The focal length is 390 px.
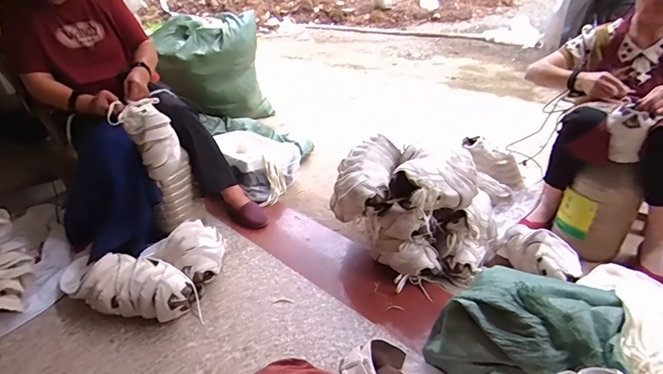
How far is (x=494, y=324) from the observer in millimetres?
747

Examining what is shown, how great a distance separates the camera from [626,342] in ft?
2.35

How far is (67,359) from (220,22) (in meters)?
1.72

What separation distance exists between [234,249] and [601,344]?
101.2cm

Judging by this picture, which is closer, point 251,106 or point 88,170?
point 88,170

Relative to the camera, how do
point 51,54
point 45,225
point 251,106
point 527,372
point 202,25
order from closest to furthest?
point 527,372, point 51,54, point 45,225, point 202,25, point 251,106

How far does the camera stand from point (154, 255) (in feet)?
3.83

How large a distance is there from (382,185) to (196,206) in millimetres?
723

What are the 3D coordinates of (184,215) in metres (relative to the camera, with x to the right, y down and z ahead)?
(-0.521, 0.101, 1.389)

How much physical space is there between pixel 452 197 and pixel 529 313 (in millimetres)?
362

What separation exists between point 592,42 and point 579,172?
0.53 m

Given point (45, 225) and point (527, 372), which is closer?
point (527, 372)

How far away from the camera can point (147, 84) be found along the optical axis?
1.35 meters

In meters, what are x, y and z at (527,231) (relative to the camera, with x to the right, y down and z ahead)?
(0.577, 0.130, 1.153)

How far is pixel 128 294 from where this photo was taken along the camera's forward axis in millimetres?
1048

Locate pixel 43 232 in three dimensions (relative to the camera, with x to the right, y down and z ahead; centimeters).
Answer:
(-108.5, 17.2, 147.7)

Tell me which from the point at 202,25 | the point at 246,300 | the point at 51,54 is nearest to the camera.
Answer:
the point at 246,300

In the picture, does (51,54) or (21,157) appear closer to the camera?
(51,54)

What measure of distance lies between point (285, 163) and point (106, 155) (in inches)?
25.25

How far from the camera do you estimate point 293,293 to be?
1.14 meters

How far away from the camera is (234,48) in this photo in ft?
6.92

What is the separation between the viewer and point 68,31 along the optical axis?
128.9cm

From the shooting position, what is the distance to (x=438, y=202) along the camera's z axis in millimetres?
1056
